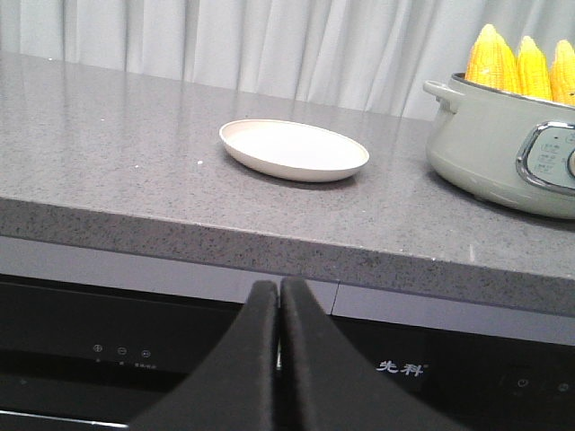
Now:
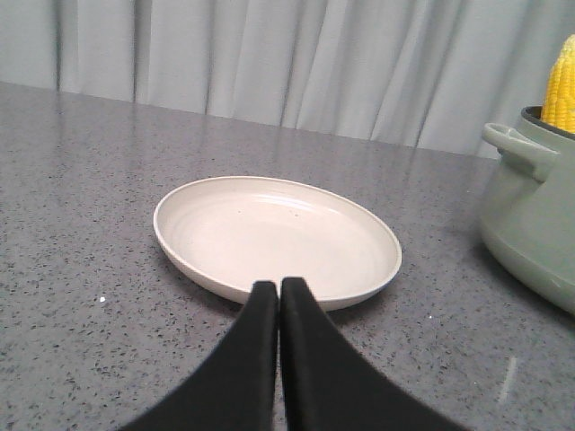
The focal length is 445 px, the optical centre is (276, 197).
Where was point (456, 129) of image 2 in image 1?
[432, 102]
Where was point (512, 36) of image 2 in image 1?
[473, 29]
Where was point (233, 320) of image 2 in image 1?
[268, 182]
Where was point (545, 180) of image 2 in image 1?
[457, 112]
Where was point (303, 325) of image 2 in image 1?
on the gripper
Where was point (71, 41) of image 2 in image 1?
[137, 34]
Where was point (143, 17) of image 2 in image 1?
[192, 16]
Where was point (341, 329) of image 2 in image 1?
[329, 191]
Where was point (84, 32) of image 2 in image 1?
[148, 27]
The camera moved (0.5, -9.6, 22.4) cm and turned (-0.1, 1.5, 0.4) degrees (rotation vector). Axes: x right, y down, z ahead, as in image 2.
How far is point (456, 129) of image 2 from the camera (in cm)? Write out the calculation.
Match in image 1: (432, 102)
Lens distortion: small
Corrected for the turn = (432, 102) rotated by (0.1, -1.5, -0.4) degrees = (418, 101)
Shift in x = 418 − 456 = -38 px
Pixels from centre = 418 − 276 = 142 px
Depth = (focal length × move right − pixels from centre × move ahead) / shift = (445 × 0.5 − 142 × 22.4) / (-38) = (222.5 − 3180.8) / (-38) = -2958.3 / (-38) = 77.9 cm
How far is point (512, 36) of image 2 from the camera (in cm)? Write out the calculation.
Match in image 1: (473, 29)
Lens distortion: small
Corrected for the turn = (473, 29) rotated by (0.1, -1.5, -0.4) degrees = (458, 29)
Shift in x = 458 − 512 = -54 px
Pixels from centre = 458 − 276 = 182 px
Depth = (focal length × move right − pixels from centre × move ahead) / shift = (445 × 0.5 − 182 × 22.4) / (-54) = (222.5 − 4076.8) / (-54) = -3854.3 / (-54) = 71.4 cm
